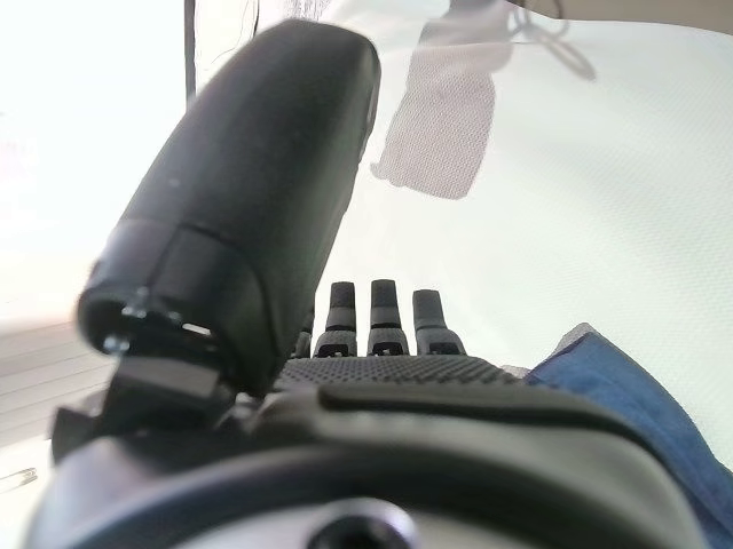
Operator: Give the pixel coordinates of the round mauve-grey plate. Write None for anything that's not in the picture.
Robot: None
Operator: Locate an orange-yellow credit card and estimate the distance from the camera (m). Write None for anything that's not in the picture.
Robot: None
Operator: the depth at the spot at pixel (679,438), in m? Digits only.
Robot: 0.229
